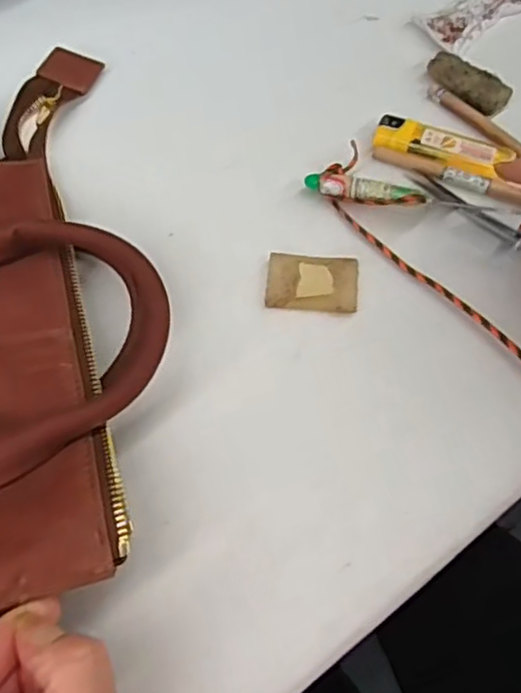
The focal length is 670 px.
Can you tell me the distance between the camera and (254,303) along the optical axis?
0.347 metres

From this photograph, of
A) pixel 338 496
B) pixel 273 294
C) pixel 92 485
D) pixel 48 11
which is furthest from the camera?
pixel 48 11

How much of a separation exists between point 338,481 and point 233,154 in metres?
0.191

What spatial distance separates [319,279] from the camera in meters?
0.346

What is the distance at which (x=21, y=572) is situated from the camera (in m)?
0.255

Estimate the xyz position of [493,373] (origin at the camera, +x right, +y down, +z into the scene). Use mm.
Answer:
(113, 13, 326)

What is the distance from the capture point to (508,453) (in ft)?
1.047

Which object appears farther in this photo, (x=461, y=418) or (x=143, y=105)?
(x=143, y=105)

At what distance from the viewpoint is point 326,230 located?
1.178 ft

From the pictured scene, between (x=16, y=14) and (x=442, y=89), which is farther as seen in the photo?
(x=16, y=14)

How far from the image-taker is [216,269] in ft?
1.170

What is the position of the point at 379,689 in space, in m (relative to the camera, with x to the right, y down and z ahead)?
(0.097, 0.272, 0.579)

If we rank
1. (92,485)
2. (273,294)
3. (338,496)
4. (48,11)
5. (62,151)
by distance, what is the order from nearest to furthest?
(92,485)
(338,496)
(273,294)
(62,151)
(48,11)

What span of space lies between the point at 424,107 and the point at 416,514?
0.756 ft

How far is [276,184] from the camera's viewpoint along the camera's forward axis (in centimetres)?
37.2

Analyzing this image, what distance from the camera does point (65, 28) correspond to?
423 mm

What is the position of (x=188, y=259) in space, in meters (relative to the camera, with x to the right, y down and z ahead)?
(-0.039, -0.048, 0.360)

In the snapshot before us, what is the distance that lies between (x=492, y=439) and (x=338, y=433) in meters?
0.072

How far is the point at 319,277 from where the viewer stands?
0.346 m

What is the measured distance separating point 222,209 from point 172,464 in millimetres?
140

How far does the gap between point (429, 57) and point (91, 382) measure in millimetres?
278

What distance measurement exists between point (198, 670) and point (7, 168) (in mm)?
262

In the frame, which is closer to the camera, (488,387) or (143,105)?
(488,387)
